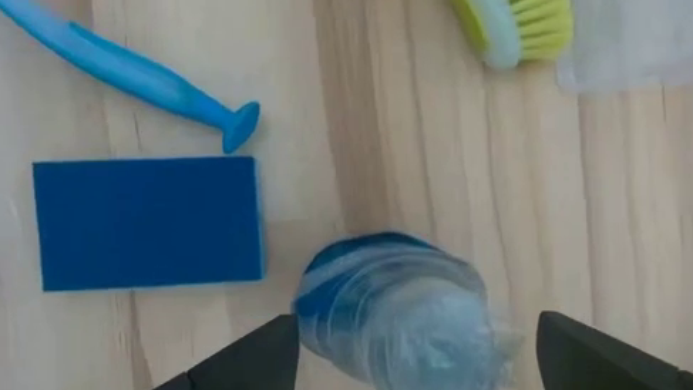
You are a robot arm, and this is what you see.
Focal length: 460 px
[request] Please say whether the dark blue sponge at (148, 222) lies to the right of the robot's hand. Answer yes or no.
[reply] No.
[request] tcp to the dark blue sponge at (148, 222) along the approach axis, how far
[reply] About 121 millimeters.
